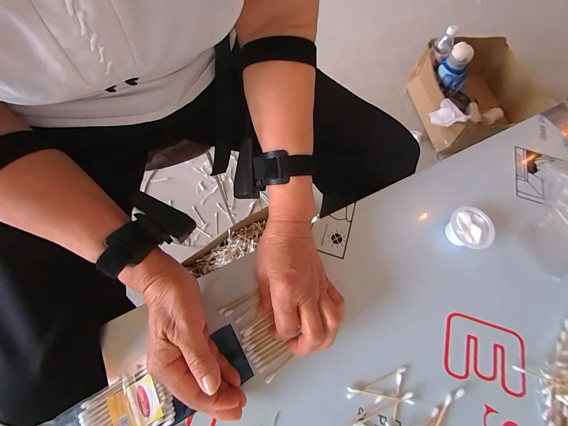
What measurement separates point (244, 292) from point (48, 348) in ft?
0.616

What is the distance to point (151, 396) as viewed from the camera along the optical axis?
0.257 m

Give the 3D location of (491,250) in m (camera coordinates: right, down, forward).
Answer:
(0.275, 0.050, 0.344)

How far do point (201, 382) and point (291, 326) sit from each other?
9.0 cm

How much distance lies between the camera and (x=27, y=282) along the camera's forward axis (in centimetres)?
24.8

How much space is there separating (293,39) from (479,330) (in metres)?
0.389

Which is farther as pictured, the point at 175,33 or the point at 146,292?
the point at 146,292

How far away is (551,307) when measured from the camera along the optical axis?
0.318 meters

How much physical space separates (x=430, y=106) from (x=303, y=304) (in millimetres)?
978

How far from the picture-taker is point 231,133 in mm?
357

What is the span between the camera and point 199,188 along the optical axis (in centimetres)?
83.8

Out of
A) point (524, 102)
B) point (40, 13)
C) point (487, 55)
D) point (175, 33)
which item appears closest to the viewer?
point (40, 13)

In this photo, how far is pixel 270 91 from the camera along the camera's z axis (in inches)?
10.14

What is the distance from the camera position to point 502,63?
100.0 centimetres

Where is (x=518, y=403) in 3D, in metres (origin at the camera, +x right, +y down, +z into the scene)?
(0.253, 0.206, 0.280)

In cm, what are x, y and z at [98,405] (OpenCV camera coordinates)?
(-18.0, 18.6, 25.2)

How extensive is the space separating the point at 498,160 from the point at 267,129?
0.373m

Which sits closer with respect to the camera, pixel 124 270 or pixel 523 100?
pixel 124 270

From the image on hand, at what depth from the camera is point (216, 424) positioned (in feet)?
0.862

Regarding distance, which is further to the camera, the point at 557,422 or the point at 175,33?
the point at 557,422

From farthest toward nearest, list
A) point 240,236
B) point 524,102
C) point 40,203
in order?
1. point 524,102
2. point 240,236
3. point 40,203

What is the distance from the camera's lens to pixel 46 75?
15.6 cm

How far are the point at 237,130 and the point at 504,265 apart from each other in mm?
396
